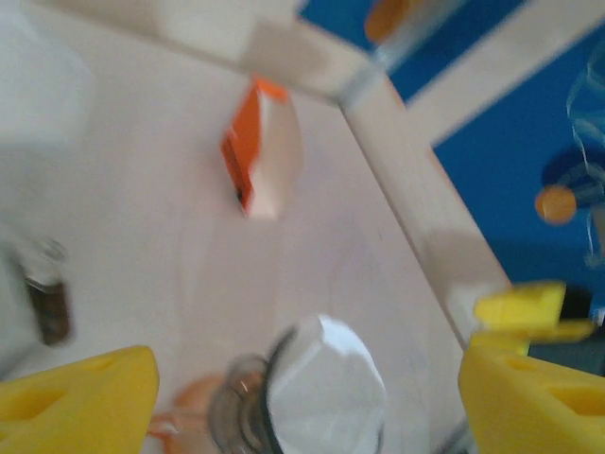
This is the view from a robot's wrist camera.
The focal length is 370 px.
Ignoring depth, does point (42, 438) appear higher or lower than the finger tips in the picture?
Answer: In the picture, point (42, 438) appears lower than the finger tips.
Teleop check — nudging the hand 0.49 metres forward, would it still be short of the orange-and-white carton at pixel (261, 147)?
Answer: no
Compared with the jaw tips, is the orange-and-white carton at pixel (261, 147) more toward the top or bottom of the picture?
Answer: The orange-and-white carton at pixel (261, 147) is closer to the top edge than the jaw tips.
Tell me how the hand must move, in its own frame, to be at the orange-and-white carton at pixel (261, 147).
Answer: Move the gripper 0.056 metres left, 0.040 metres down and 0.391 metres forward.
